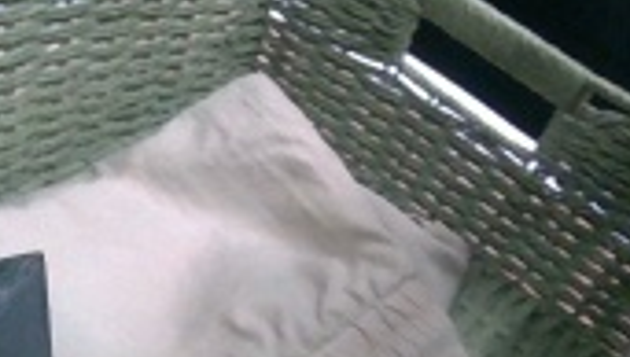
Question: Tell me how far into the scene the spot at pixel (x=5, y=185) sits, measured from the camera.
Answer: It's 35.5 cm away.

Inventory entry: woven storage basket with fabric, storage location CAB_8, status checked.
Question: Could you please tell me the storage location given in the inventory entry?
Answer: CAB_8

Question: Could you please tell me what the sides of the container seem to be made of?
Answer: They seem to be made of a woven, wicker-like material.

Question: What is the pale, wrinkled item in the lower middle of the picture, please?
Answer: A piece of cloth

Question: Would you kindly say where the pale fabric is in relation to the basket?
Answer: The pale fabric is inside the basket.

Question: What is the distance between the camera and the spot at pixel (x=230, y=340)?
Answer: 28.7 cm or so.

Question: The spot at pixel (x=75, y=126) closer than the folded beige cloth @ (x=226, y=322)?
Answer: No

